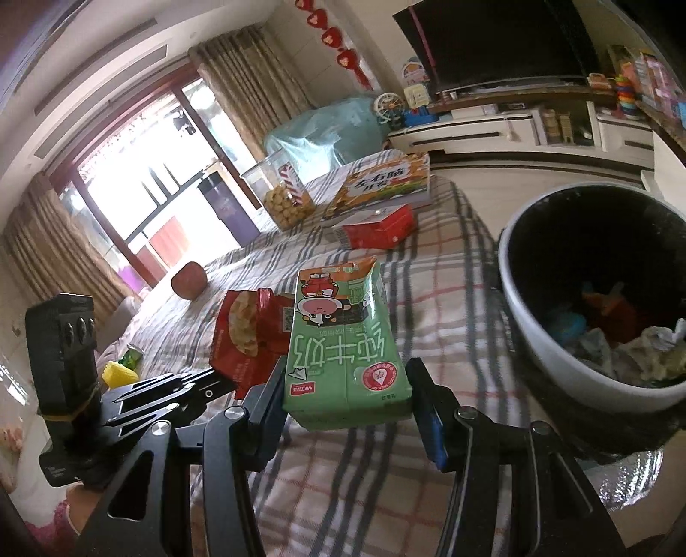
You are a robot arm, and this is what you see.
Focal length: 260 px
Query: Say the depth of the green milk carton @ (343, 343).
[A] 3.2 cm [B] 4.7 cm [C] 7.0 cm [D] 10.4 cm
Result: [D]
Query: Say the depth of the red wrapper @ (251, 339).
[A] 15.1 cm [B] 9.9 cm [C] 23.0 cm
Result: [A]
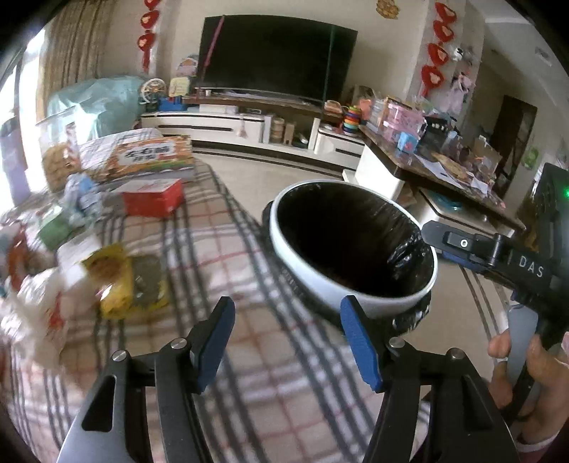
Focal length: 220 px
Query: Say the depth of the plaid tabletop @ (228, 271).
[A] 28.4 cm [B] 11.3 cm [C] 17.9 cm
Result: [C]
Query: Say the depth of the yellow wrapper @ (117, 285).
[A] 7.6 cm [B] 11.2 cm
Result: [B]
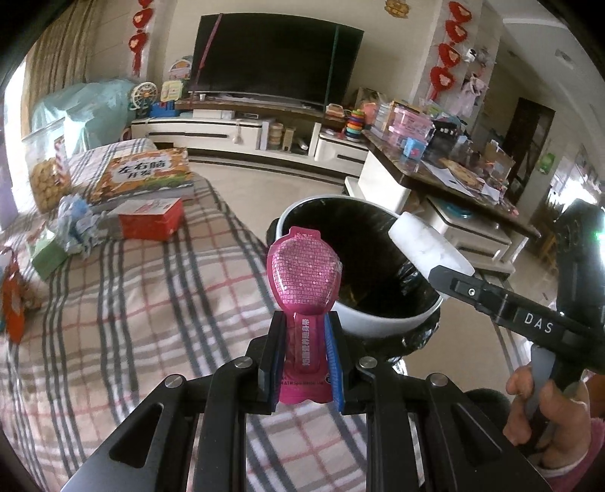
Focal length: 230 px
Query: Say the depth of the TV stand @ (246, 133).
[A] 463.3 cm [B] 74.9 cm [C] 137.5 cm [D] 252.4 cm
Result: [C]
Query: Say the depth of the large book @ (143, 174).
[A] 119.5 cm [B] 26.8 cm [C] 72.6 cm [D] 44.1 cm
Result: [B]
